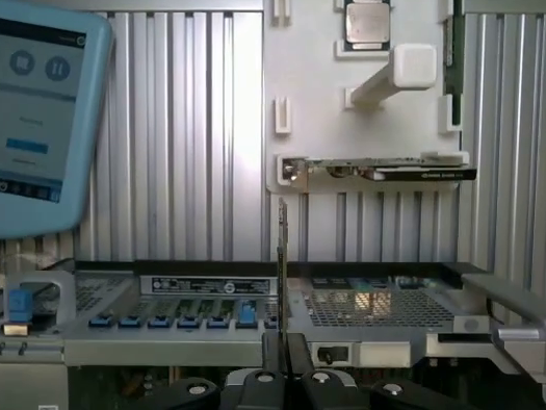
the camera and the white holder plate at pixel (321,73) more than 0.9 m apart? No.
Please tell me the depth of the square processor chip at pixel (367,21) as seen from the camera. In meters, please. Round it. 0.40 m.
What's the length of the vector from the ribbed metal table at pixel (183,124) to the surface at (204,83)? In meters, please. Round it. 0.05 m.
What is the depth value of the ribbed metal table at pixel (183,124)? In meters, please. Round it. 0.42 m.
